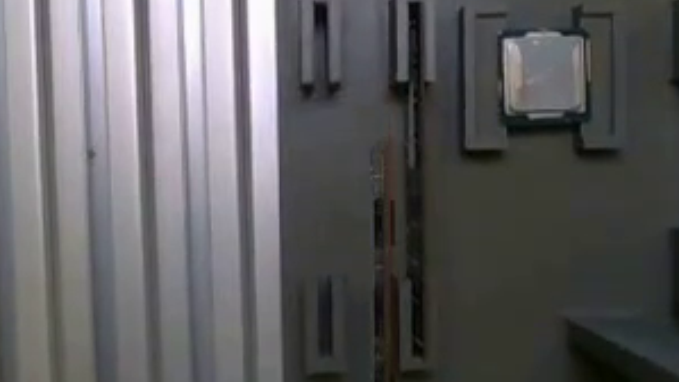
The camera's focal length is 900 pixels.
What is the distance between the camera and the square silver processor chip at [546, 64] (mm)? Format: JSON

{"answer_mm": 347}

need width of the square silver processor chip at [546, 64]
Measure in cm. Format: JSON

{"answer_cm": 3.3}

